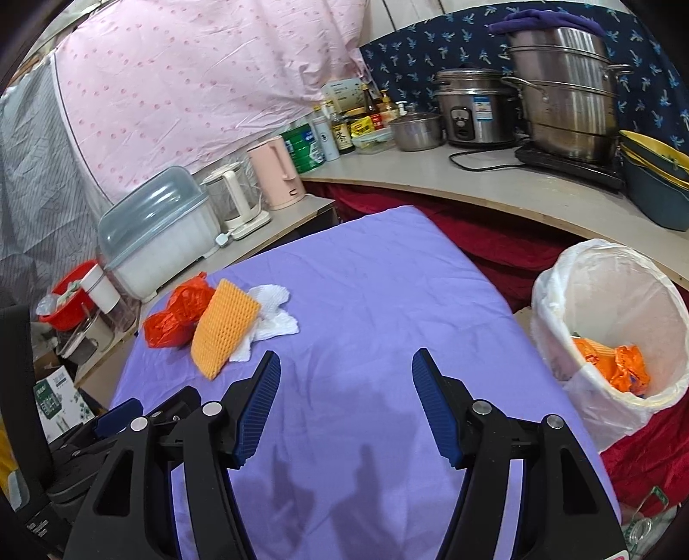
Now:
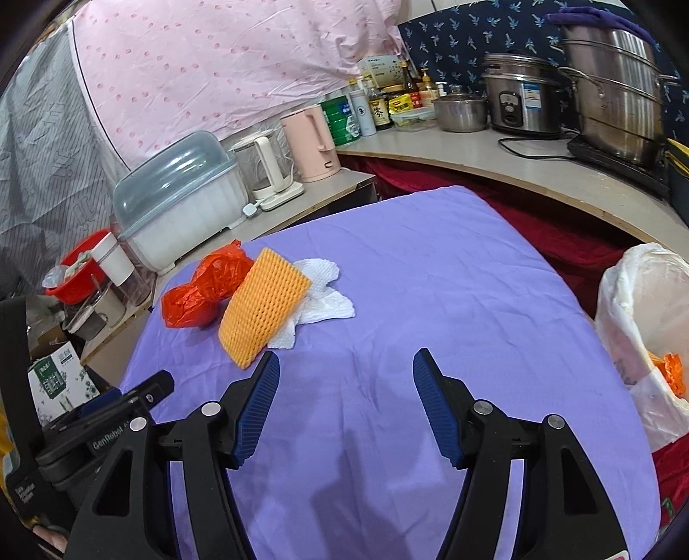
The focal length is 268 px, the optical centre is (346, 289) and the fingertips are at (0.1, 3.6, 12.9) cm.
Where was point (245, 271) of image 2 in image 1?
[208, 298]
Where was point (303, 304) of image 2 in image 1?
[257, 324]
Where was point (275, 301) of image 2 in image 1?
[232, 322]
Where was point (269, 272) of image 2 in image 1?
[227, 298]
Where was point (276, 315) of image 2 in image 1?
[233, 334]
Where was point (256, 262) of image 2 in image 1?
[216, 291]
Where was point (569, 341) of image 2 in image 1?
[494, 344]
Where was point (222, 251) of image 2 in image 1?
[189, 282]
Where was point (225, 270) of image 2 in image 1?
[192, 298]
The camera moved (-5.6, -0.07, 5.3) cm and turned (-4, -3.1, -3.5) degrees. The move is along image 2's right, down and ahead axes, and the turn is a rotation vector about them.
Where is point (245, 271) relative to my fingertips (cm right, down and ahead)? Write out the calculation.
In image 1: (208, 298)
Lens distortion: too large to triangulate
Depth: about 29.1 cm
Right of the camera: about -11.6 cm
Down from the camera: about -2.1 cm
Offset = (right, down, depth) - fingertips = (-11.6, -2.1, 29.1) - (0.1, 3.6, 12.9) = (-11.7, -5.7, 16.2) cm
Is that point where the fingertips would close? no
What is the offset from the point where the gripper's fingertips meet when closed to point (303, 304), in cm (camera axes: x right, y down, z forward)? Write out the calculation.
In image 1: (257, 324)
Lens distortion: too large to triangulate
Depth: about 31.1 cm
Right of the camera = (x - centre x) * depth / focal length = (303 - 346) * 31.1 / 268 = -5.0 cm
Down from the camera = (y - centre y) * depth / focal length = (304 - 289) * 31.1 / 268 = 1.7 cm
Offset = (right, down, depth) - fingertips = (-5.0, 1.7, 31.1) - (0.1, 3.6, 12.9) = (-5.1, -1.9, 18.2) cm
Is that point where the fingertips would close? no
